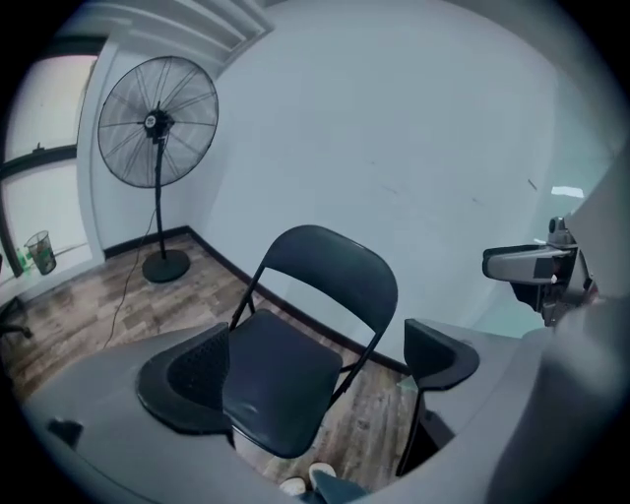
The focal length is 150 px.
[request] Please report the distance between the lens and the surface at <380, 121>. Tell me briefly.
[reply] In camera coordinates, the surface at <380, 121> has a depth of 504 millimeters.
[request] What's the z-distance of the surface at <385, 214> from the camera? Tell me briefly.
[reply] The estimated depth of the surface at <385, 214> from the camera is 622 millimeters.
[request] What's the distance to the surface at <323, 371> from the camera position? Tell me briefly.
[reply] The depth of the surface at <323, 371> is 427 millimeters.
